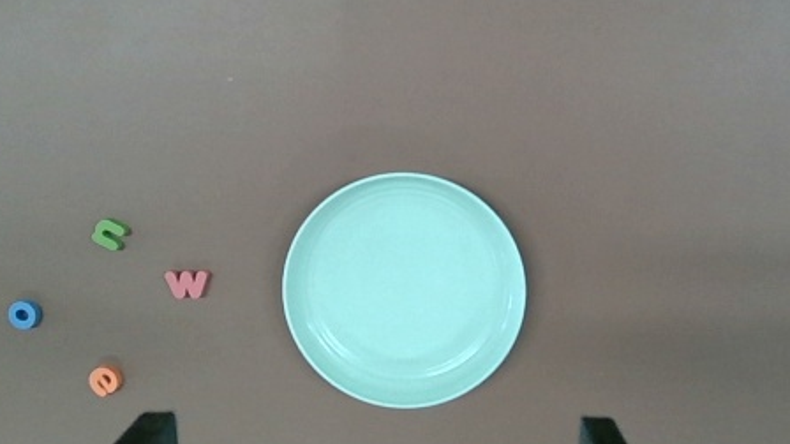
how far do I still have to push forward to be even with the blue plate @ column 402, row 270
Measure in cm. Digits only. 40.3
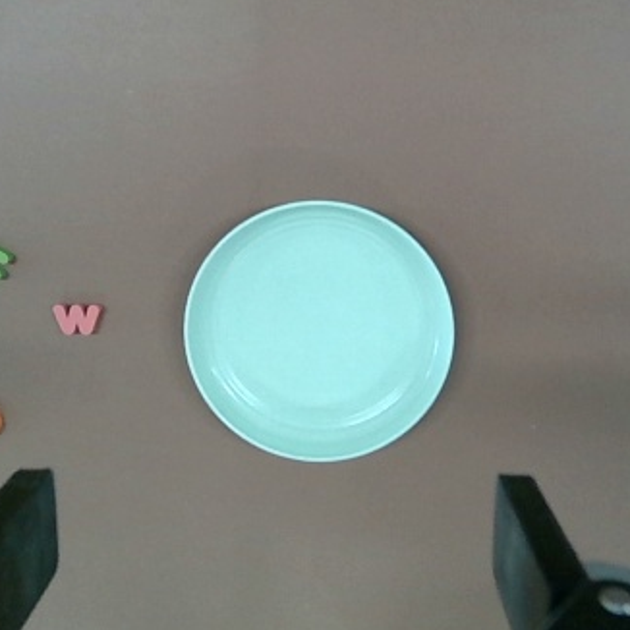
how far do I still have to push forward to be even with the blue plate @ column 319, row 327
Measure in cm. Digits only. 39.7
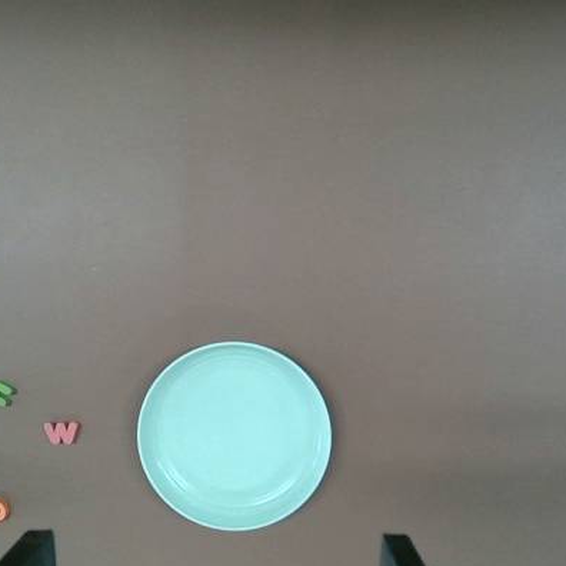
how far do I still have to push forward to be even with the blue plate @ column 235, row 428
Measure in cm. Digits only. 41.2
